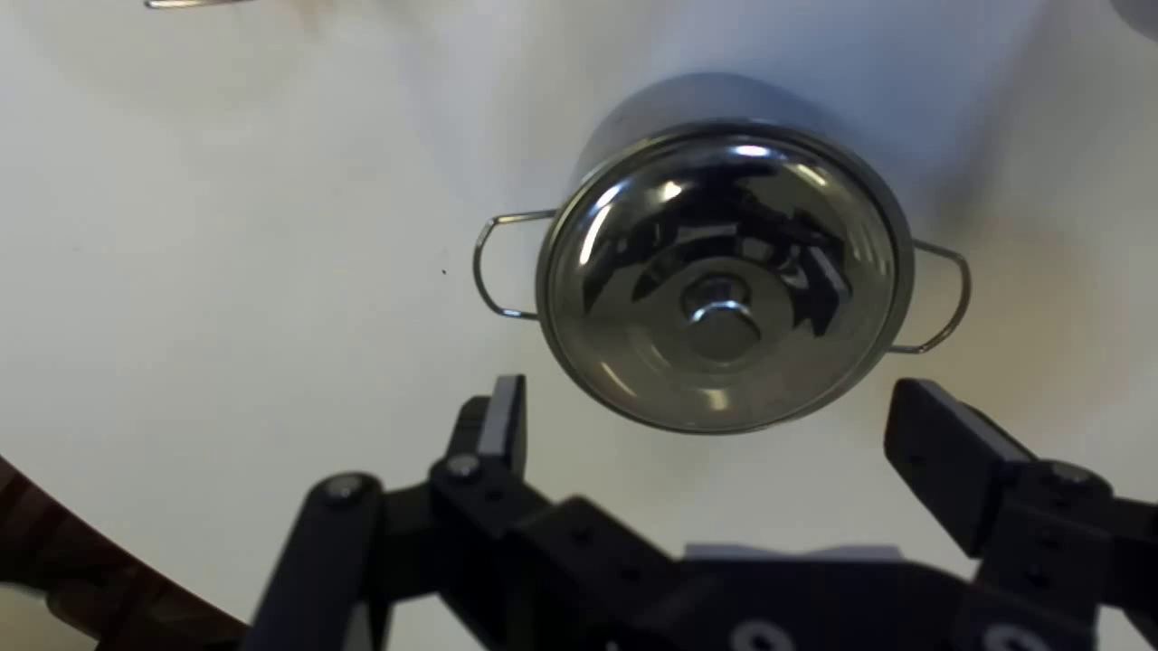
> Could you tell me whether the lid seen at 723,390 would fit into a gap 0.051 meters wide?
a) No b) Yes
a)
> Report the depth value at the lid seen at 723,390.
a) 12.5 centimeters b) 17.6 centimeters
b)
